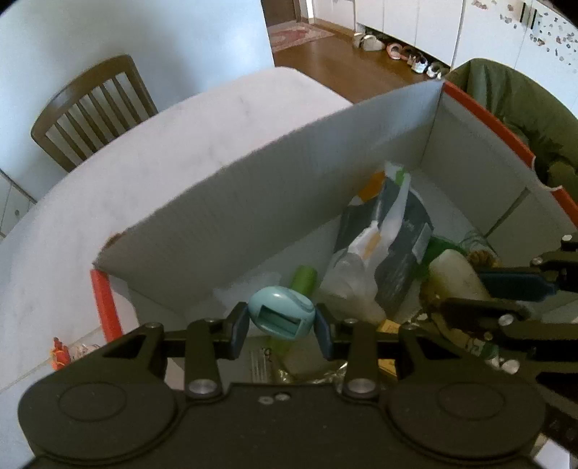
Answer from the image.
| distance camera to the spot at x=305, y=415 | 5 centimeters. |
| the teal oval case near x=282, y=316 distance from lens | 13 centimeters. |
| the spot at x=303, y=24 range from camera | 196 centimeters. |
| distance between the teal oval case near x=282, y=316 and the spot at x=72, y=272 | 29 centimeters. |
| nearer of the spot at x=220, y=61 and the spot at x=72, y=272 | The spot at x=72, y=272. |
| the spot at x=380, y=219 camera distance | 15 centimeters. |
